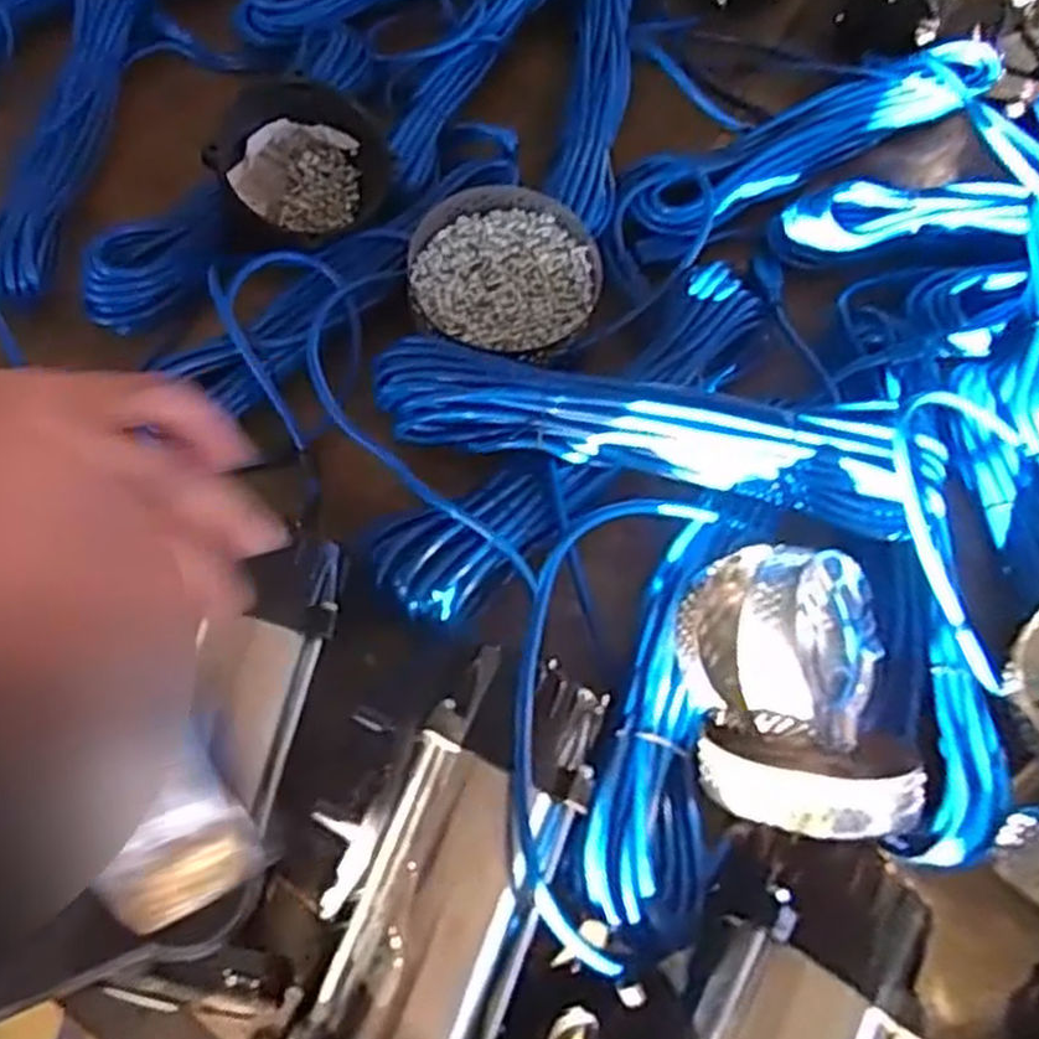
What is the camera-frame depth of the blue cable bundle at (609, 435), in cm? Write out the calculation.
Edge pixels: (374, 397), (897, 480)
Real size parallel to the image plane ~ 33.7 cm
Apparent size = sqrt((897 - 374)**2 + (480 - 397)**2) = 530 px
Focal length ~ 940 px
Depth = focal length * real size / apparent size = 940 * 33.7 / 530 = 59.8 cm
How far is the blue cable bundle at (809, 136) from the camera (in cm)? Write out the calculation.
Edge pixels: (621, 229), (976, 41)
Real size parallel to the image plane ~ 33.0 cm
Apparent size = sqrt((976 - 621)**2 + (229 - 41)**2) = 402 px
Depth = focal length * real size / apparent size = 940 * 33.0 / 402 = 77.2 cm
